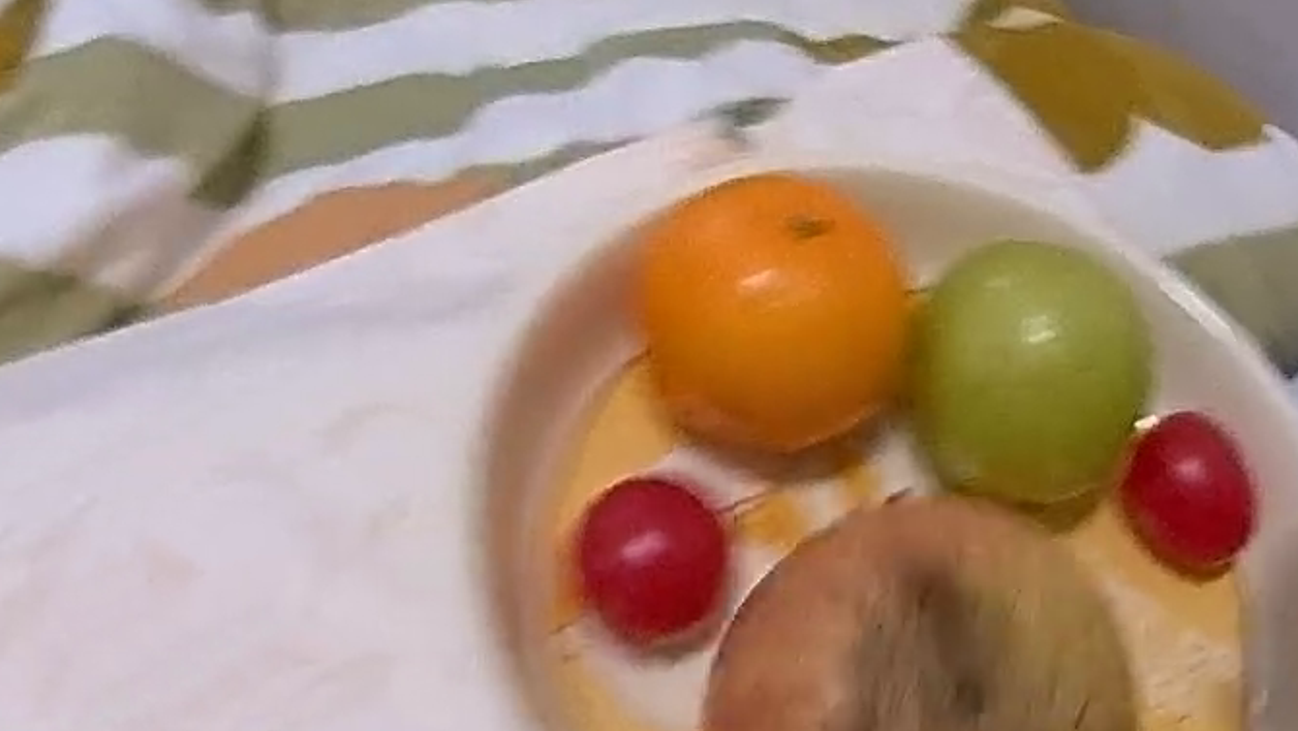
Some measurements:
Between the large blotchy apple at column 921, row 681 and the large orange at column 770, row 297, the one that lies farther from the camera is the large orange.
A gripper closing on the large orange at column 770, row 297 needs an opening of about 54 millimetres.
